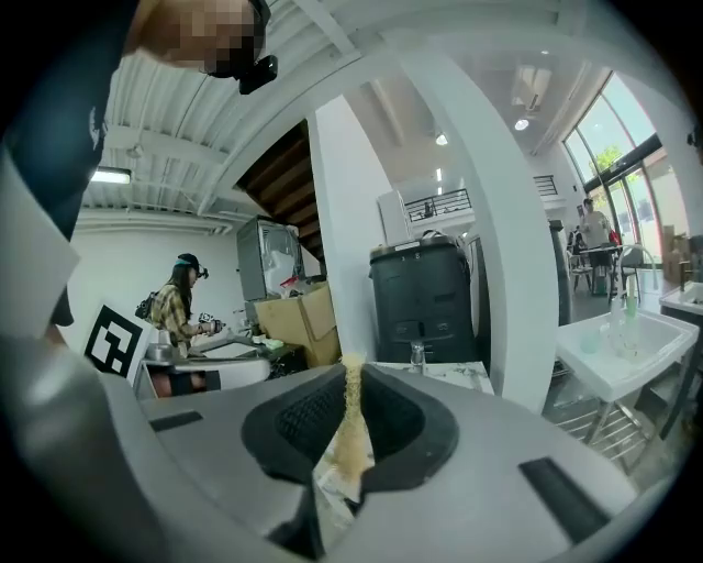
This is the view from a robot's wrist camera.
The spot at pixel x=315, y=134 — depth (feet)? Roughly is fine.
~3 ft
Now find how far the spot at pixel x=282, y=153 is from the spot at pixel x=201, y=296. In feet, please. Roughly is fine.
~8 ft
I'm wondering how far the spot at pixel x=370, y=233 is from the spot at pixel x=315, y=134. In feet, please. Roughly is fine.
~3 ft
I wonder if the spot at pixel x=428, y=173 is further away from the camera than the spot at pixel x=370, y=164.
yes
For this image, is the camera closer to the spot at pixel x=311, y=135 or not, when compared with the spot at pixel x=282, y=153?
yes
Which of these is closer to the viewer: the spot at pixel x=370, y=233 or the spot at pixel x=201, y=296?
the spot at pixel x=370, y=233
Estimate the real-world distance between the spot at pixel x=311, y=135 and the spot at pixel x=370, y=164. In feet, please. Roughly is fine.
~4 ft
